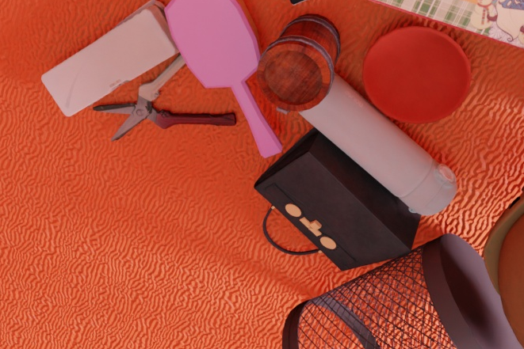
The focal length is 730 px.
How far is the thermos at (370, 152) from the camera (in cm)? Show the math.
Edges: (324, 98), (448, 205)
Physical span across the line of sight: about 19.6 cm
Apparent span = sqrt((448 - 324)^2 + (205 - 98)^2) = 164 px
Depth = focal length * physical span / apparent span = 730 * 19.6 / 164 = 87.2 cm
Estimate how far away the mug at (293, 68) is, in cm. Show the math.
Edges: (302, 15), (302, 111)
Physical span across the line of sight: about 10.9 cm
Apparent span = 111 - 15 = 96 px
Depth = focal length * physical span / apparent span = 730 * 10.9 / 96 = 82.9 cm
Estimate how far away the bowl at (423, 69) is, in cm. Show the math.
Edges: (362, 74), (471, 74)
Physical span across the line of sight: about 12.4 cm
Apparent span = 471 - 362 = 109 px
Depth = focal length * physical span / apparent span = 730 * 12.4 / 109 = 83.0 cm
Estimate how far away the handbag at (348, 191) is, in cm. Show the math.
Edges: (282, 154), (397, 257)
Physical span across the line of sight: about 20.0 cm
Apparent span = sqrt((397 - 282)^2 + (257 - 154)^2) = 154 px
Depth = focal length * physical span / apparent span = 730 * 20.0 / 154 = 94.8 cm
